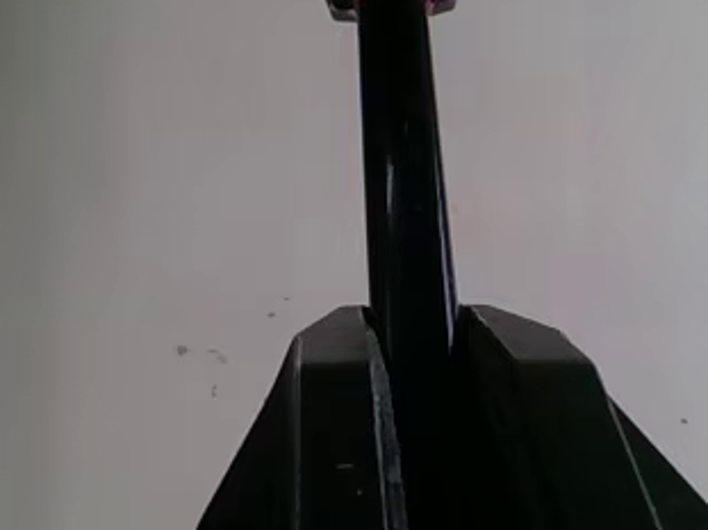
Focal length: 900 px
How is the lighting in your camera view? Dim, with the dark parts underexposed.
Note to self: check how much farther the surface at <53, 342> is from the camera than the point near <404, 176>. 2.6 inches.
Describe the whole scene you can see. A glossy black rod-like object stands out against a plain pale grey surface, with its lower part between two dark, angular gripper jaws. At the top edge, part of something with a pinkish tint is cut off by the frame. The pale surface has a few small dark specks on it.
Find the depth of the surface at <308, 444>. 2.7 inches.
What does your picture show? It shows a shiny black rod-like object between two dark gripper jaws, in front of a pale, lightly marked surface.
